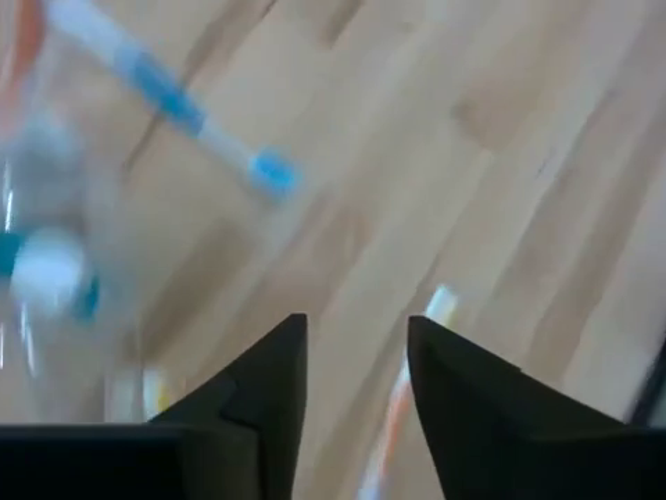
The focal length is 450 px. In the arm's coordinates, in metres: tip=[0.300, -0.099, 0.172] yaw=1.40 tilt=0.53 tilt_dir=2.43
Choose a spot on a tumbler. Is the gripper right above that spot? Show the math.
Tumbler: pixel (9, 264)
Going straight down, the gripper lands at: (256, 312)
Offset right in the picture ≈ -0.133 m
Offset up in the picture ≈ 0.027 m
Picture right, in the arm's axes = (cos(yaw), sin(yaw)) = (cos(1.40), sin(1.40)) = (0.170, 0.985)
Picture up, in the arm's axes = (-sin(yaw), cos(yaw)) = (-0.985, 0.170)
Move = offset right × picture right + offset up × picture up = -0.133 × (0.170, 0.985) + 0.027 × (-0.985, 0.170) = (-0.049, -0.126) m
New position = tip + move = (0.300, -0.099) + (-0.049, -0.126) = (0.251, -0.225) m
Distance to move = √((-0.049)² + (-0.126)²) = 0.135 m
Lined up (within 0.02 m)? 0.135 ≥ 0.02, so no
